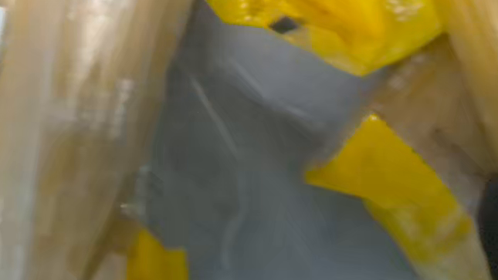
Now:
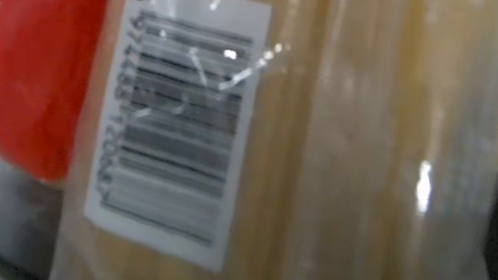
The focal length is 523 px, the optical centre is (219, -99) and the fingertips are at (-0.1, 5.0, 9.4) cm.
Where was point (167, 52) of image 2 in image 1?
out of view
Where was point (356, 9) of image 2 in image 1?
[41, 11]
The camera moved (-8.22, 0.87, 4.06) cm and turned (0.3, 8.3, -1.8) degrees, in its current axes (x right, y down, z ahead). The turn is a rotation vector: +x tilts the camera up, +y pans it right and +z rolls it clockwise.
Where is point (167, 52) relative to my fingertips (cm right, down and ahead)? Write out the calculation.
Match in image 1: out of view, so can't triangulate
Depth by eye ≈ 8.5 cm
Right of the camera ≈ -0.8 cm
Down from the camera ≈ 2.3 cm
From the fingertips = (right, down, depth) - fingertips = (-0.8, 2.3, 8.5) - (-0.1, 5.0, 9.4) = (-0.7, -2.7, -0.9) cm
Between the fingers? no
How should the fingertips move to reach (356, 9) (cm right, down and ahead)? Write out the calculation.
Match in image 1: (41, 11)
Lens distortion: small
Without the rotation = (41, 11) rotated by (-0.3, -8.3, 1.8) degrees = (-53, 14)
Parallax in x = -53 - 356 = -409 px
Pixels from centre = -53 - 219 = -272 px
Depth = (focal length * move right - pixels from centre * move ahead) / parallax = (523 * (-8.22) - (-272) * 4.06) / (-409) = (-4299.06 - (-1104.32)) / (-409) = -3194.74 / (-409) = 7.8 cm
Right of the camera = (x - centre x) * depth / focal length = (356 - 219) * 7.8 / 523 = 2.0 cm
Down from the camera = (y - centre y) * depth / focal length = (9 - (-99)) * 7.8 / 523 = 1.6 cm
From the fingertips = (right, down, depth) - fingertips = (2.0, 1.6, 7.8) - (-0.1, 5.0, 9.4) = (2.1, -3.4, -1.6) cm
Between the fingers? no
